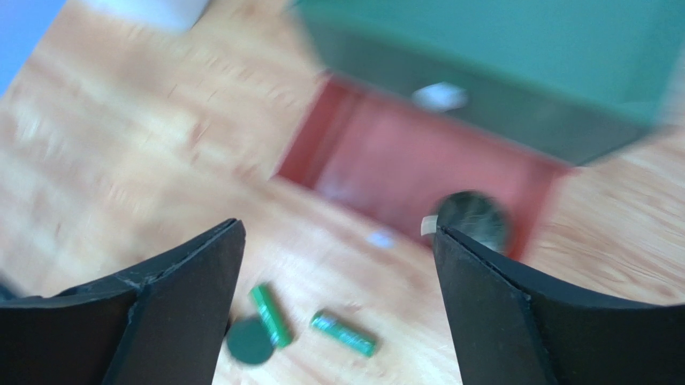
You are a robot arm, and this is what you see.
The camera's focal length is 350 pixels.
how far is the tubes near x=271, y=314 from the compact near x=249, y=340 in real life
Answer:
4.0 cm
how far is the spot at x=285, y=52 from the red box near x=385, y=152 in real life
Answer:
20.9 cm
how far is the spot at x=234, y=122 from the spot at x=389, y=108 in real life
Answer:
20.6 cm
how far is the spot at x=168, y=145 from the spot at x=538, y=120 in real life
Answer:
41.1 cm
how far is the spot at x=581, y=352 from the spot at x=477, y=280 in real life
Answer:
4.3 cm
For the compact near x=249, y=340 and the spot at x=477, y=280, which is farther from the camera?
Answer:
the compact near x=249, y=340
What distance separates the tubes near x=271, y=314 from the camera?
Answer:
35.5 cm
Between the red box near x=385, y=152 and the spot at x=285, y=52, how much farther out is the latter?
Answer:
11.1 cm
